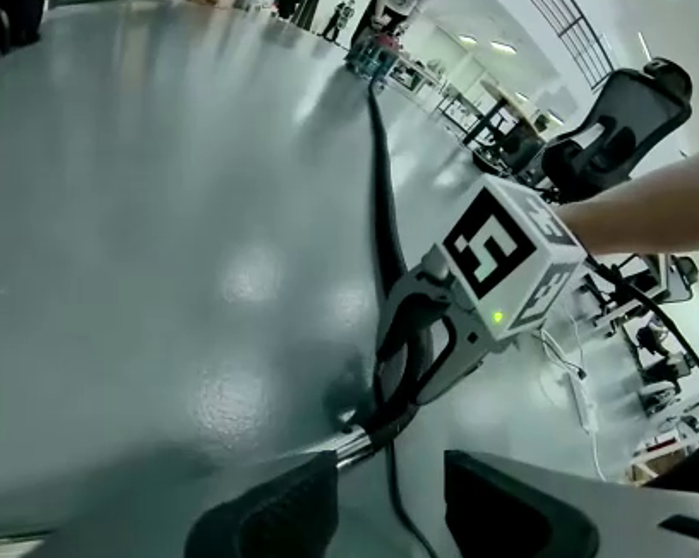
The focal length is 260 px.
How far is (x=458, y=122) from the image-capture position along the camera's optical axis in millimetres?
5187

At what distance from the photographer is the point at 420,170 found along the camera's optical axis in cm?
109.7

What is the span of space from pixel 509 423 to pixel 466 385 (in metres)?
0.138

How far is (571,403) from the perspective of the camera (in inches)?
22.39

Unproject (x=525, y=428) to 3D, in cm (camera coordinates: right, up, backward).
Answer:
(36.5, -30.7, -40.4)

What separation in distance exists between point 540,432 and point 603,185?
3.678 ft

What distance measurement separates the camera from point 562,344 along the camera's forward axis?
78.9 centimetres

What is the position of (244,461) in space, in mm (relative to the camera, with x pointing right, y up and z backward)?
(-104, -164, -199)

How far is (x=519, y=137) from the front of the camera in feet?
10.586

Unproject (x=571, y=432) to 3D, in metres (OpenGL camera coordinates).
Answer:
(0.624, -0.417, -0.484)

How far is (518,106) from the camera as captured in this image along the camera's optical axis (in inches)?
93.23

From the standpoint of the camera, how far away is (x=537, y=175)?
4.006m

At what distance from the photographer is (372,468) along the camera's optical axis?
0.247 metres

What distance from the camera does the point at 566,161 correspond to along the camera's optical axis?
0.945 metres
